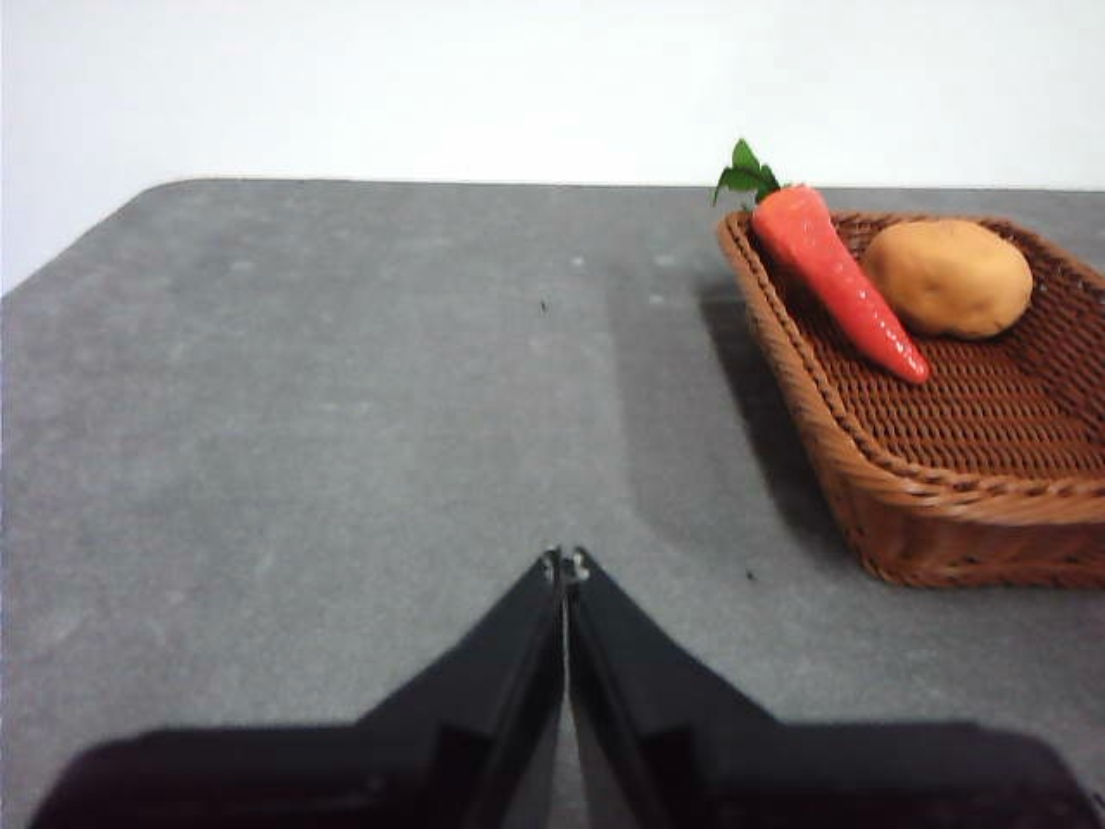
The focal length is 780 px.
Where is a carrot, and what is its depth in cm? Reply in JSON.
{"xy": [791, 223], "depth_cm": 43.8}
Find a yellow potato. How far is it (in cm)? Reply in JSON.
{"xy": [950, 275], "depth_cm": 42.3}
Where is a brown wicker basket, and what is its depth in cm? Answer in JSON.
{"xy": [964, 479], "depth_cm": 24.8}
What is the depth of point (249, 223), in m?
0.613
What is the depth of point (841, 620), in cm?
28.5
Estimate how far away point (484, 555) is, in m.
0.306
